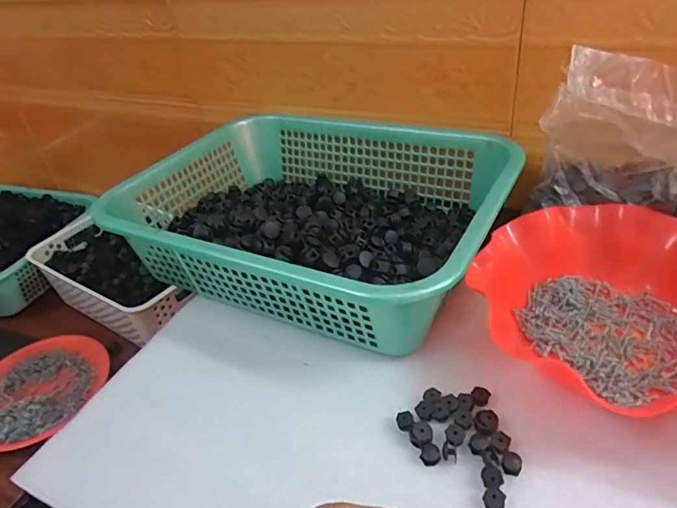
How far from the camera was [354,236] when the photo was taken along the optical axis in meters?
0.48

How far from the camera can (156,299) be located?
0.71 meters

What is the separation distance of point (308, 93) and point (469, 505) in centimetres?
51.4

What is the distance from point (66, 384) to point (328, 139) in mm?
524

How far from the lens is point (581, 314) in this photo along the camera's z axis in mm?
442

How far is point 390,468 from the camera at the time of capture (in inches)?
14.12

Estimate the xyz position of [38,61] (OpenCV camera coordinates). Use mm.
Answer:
(-623, -400, 1046)

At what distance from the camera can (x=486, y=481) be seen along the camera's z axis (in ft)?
1.10

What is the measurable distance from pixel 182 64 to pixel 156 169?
22.6 cm

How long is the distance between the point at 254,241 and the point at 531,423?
0.28 m

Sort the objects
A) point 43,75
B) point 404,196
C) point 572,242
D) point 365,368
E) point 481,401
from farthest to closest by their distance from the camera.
point 43,75 > point 404,196 > point 572,242 > point 365,368 > point 481,401

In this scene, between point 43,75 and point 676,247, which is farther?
point 43,75

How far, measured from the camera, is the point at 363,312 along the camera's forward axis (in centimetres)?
39.8

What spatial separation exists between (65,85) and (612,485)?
1.28m

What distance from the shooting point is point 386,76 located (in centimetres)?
60.5

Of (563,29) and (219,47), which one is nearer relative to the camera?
(563,29)

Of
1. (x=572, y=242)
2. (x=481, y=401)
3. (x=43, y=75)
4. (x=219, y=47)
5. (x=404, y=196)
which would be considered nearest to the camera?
(x=481, y=401)

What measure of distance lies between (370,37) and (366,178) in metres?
0.17

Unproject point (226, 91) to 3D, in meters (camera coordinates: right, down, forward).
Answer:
(-0.163, -0.236, 0.734)

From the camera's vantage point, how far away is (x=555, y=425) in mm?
368

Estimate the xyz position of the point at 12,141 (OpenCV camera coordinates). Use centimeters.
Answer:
(-94.2, -32.4, 145.3)

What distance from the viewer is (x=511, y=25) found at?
1.663ft

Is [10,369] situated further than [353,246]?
Yes
